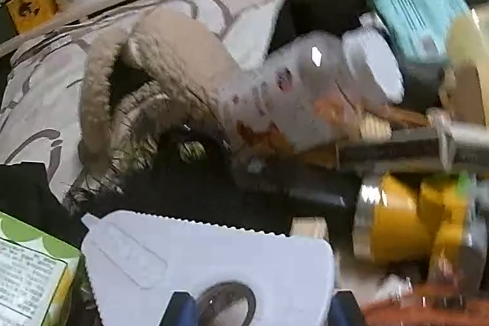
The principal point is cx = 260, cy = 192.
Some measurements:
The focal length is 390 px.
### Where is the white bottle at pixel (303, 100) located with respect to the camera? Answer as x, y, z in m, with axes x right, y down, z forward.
[0.026, -0.059, 0.221]

